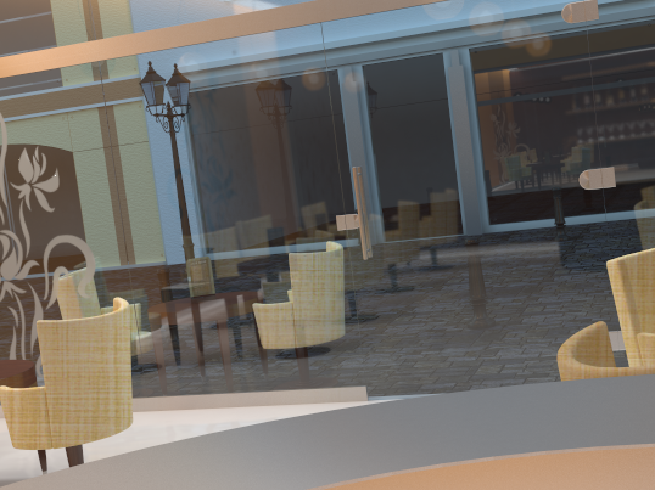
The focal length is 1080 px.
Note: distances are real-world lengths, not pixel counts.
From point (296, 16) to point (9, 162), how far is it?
242 cm

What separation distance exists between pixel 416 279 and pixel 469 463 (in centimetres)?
517

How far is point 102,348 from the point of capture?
216 inches

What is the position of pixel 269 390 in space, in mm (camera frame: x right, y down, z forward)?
(-398, 1003, 7387)

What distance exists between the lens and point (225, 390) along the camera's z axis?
24.6 feet

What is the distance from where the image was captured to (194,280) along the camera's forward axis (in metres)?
7.47

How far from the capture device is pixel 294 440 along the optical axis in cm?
209

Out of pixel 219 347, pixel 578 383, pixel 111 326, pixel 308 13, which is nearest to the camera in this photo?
pixel 578 383

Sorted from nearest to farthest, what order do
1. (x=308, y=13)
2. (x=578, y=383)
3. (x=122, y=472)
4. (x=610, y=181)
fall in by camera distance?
(x=122, y=472) < (x=578, y=383) < (x=610, y=181) < (x=308, y=13)

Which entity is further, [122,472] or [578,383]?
[578,383]

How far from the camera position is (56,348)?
5.35m

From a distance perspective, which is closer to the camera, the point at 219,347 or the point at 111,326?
the point at 111,326

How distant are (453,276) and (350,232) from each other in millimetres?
736

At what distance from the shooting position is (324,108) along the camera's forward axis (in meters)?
7.03

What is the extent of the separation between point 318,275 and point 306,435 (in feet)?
16.6

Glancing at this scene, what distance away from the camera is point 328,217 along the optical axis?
23.3ft

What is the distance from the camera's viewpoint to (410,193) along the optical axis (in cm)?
692

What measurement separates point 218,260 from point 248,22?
1613mm

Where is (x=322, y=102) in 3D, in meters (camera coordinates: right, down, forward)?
(-0.04, -0.92, 7.03)

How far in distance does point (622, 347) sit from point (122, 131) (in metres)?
3.64

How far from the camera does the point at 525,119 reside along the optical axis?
6.65m

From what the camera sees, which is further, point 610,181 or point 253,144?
point 253,144

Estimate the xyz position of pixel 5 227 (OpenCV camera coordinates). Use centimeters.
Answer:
(-236, -12, 789)
